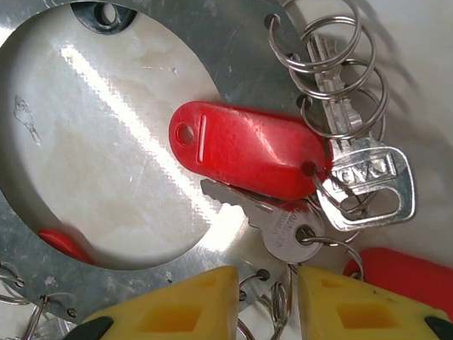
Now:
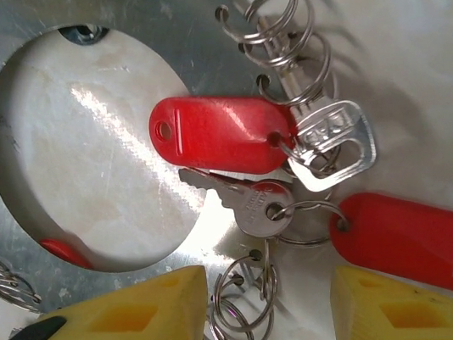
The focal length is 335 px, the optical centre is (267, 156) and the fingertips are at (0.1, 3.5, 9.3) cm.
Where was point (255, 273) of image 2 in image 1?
[259, 291]
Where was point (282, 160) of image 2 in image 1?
[312, 191]
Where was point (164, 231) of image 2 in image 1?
[170, 233]
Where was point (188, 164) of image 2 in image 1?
[207, 174]
